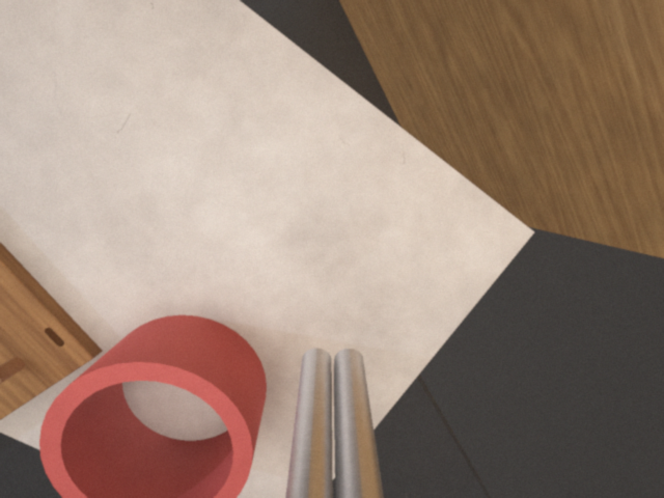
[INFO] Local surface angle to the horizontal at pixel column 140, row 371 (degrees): 0
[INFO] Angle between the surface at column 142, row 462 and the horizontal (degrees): 90
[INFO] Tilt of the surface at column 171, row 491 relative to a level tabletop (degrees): 90
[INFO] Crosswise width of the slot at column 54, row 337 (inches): 0.2
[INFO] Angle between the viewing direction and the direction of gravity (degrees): 13
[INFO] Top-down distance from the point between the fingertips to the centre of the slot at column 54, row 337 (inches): 5.8
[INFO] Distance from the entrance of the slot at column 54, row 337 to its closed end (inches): 0.2
